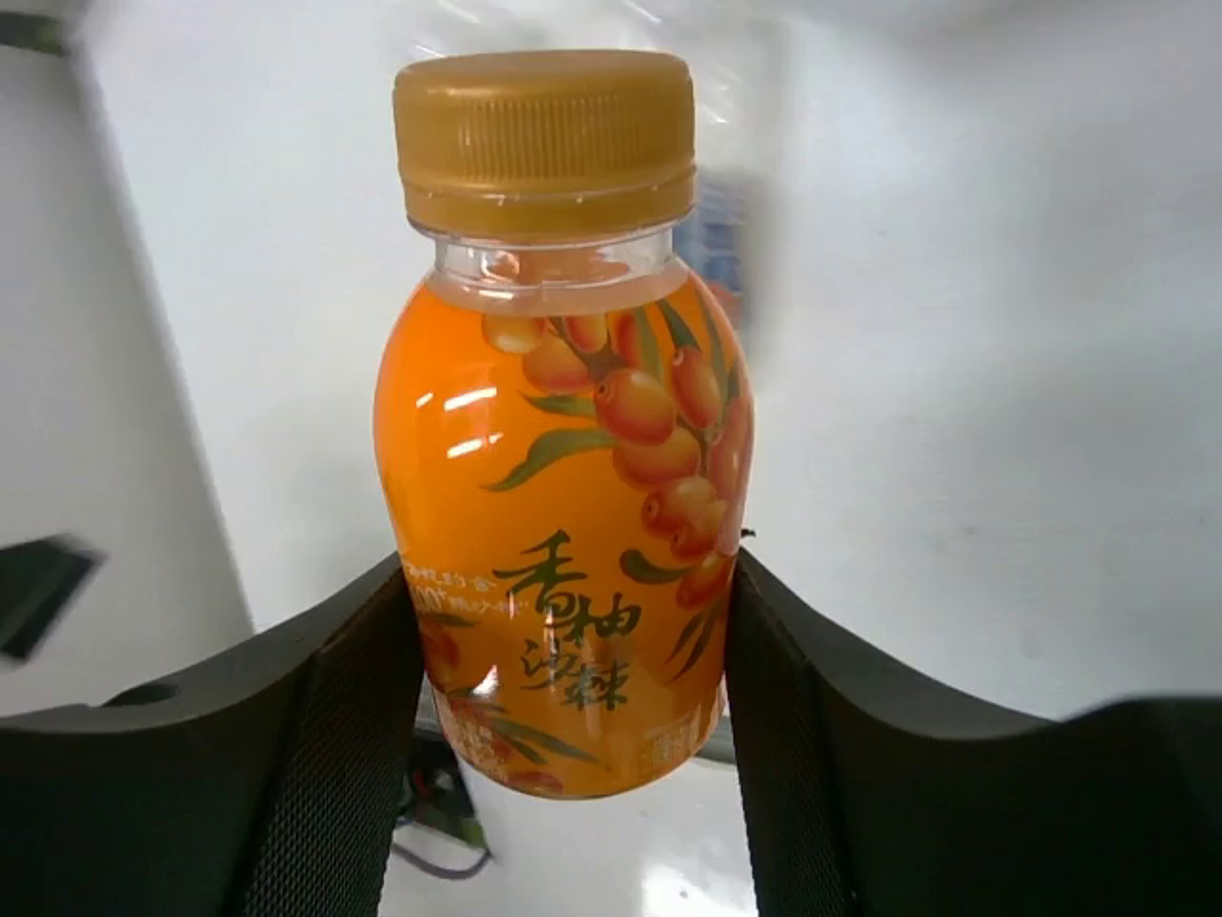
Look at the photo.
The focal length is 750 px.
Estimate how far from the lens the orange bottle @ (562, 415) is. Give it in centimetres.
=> Approx. 9.0 cm
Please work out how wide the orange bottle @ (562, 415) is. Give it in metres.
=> Approx. 0.052 m
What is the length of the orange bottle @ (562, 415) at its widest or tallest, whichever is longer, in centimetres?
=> Approx. 10.5 cm
